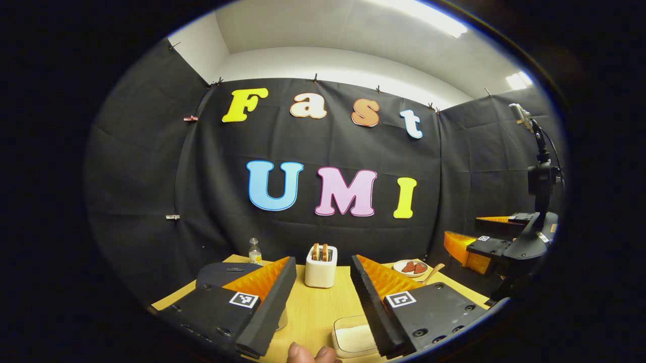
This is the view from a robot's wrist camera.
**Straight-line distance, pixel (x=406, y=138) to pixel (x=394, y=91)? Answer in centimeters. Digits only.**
51.9

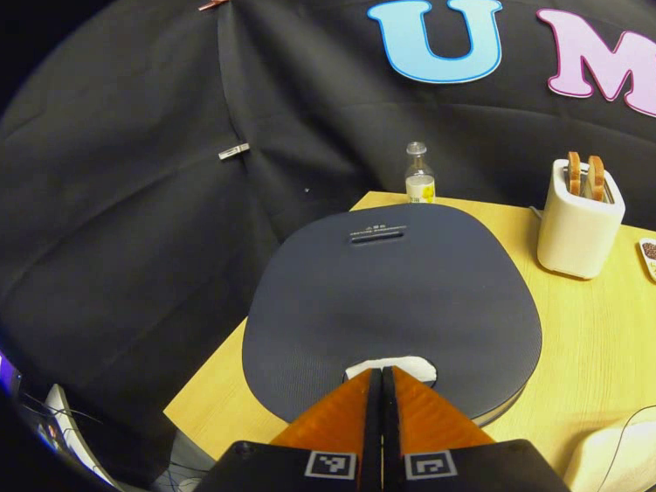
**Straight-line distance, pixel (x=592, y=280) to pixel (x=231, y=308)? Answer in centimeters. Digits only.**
100.6

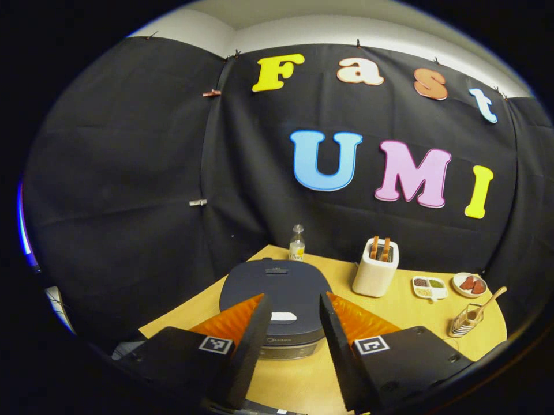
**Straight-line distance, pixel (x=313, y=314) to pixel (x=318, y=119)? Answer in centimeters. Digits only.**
87.0

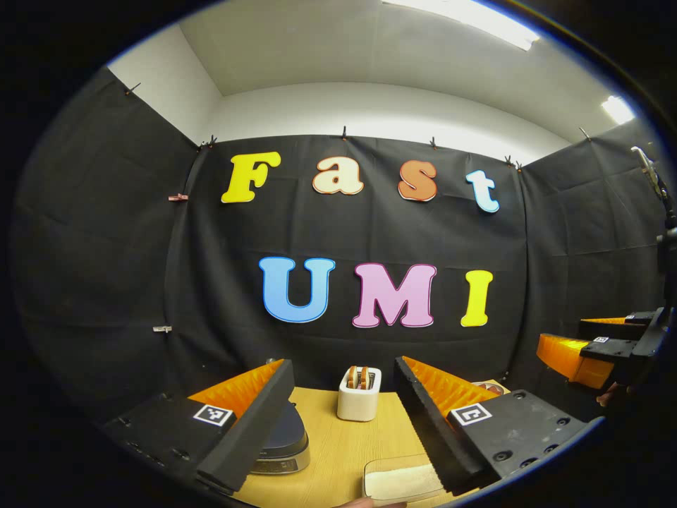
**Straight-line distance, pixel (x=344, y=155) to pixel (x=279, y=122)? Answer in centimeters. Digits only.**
59.8

